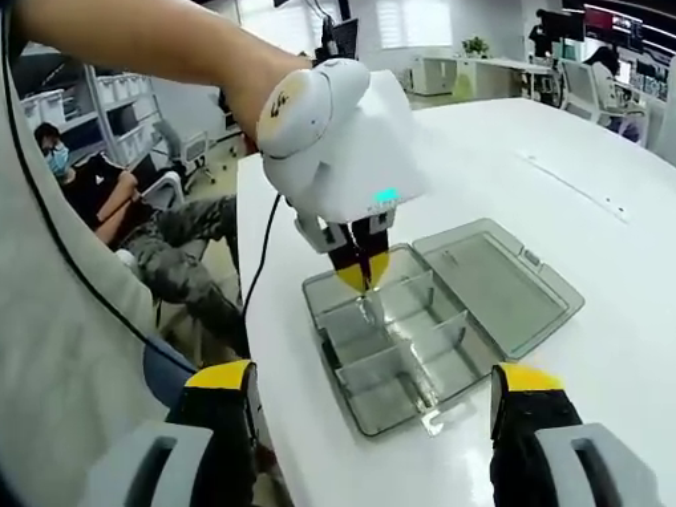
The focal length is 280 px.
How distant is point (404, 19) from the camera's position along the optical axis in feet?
10.858

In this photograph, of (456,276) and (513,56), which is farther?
(513,56)

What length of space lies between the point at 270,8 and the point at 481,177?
4338 millimetres

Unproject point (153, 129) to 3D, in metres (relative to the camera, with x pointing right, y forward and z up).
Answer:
(-2.170, 2.471, 1.377)

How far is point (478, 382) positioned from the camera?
16.2 centimetres

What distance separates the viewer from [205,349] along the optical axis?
3.750 feet

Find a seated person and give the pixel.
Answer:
(117, 205)

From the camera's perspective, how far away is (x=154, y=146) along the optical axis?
2.541m

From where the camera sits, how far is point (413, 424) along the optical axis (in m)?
0.190

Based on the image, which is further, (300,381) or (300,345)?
(300,345)

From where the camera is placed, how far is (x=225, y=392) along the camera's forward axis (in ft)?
0.271

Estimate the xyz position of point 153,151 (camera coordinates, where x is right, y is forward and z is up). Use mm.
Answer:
(-2168, 2563, 1126)

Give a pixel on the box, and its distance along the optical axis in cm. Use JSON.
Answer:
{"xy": [409, 344], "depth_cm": 20.1}

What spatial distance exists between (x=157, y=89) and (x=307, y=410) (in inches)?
170.47

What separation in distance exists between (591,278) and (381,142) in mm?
321

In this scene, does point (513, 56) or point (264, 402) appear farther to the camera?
point (513, 56)

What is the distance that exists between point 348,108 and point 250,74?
9.2 centimetres

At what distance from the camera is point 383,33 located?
3.464 m

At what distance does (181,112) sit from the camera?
312.9 centimetres
